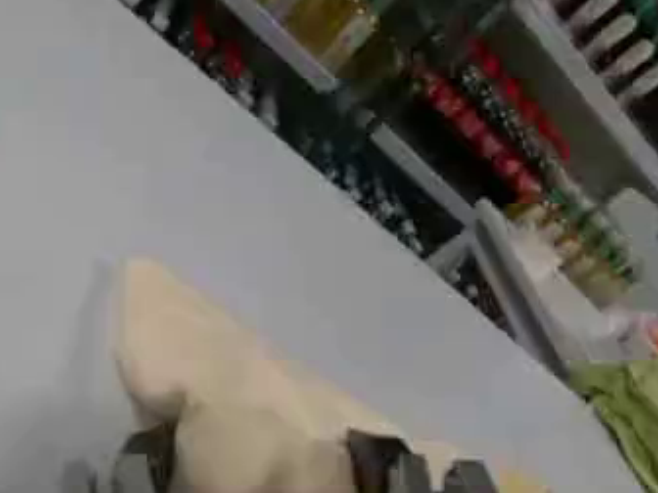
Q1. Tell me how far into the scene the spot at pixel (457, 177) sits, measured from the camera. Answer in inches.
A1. Approximately 60.2 in.

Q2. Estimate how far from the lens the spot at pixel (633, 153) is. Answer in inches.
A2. Roughly 61.6 in from the viewpoint.

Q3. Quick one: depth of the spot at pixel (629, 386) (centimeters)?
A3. The spot at pixel (629, 386) sits about 91.7 cm away.

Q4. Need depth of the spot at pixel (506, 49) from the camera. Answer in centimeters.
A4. Depth: 164.4 cm.

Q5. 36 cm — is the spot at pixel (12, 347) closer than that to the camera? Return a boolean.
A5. True

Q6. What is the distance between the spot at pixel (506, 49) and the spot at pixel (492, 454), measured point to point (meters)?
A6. My estimate is 1.363 m.

